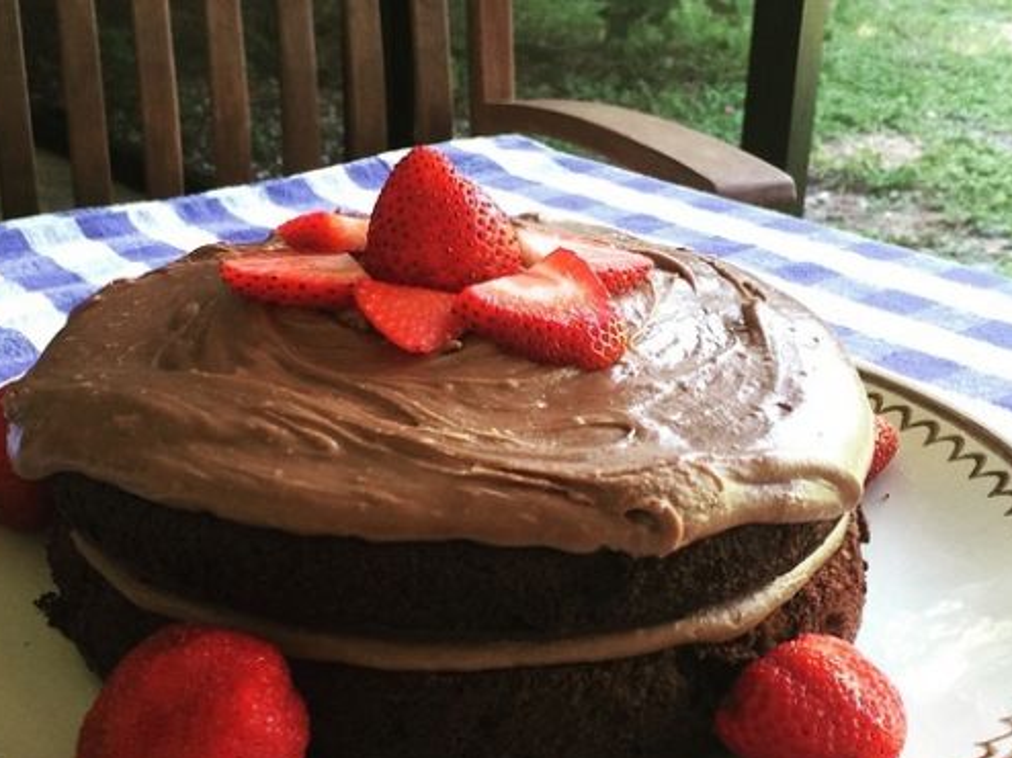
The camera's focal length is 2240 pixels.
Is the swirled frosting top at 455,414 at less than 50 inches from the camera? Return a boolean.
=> true
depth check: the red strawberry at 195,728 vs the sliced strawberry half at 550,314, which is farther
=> the sliced strawberry half
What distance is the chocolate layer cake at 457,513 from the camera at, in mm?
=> 482 millimetres
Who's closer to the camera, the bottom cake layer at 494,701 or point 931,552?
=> the bottom cake layer at 494,701
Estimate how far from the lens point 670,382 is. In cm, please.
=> 53.7 centimetres
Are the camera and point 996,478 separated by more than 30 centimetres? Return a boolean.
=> true
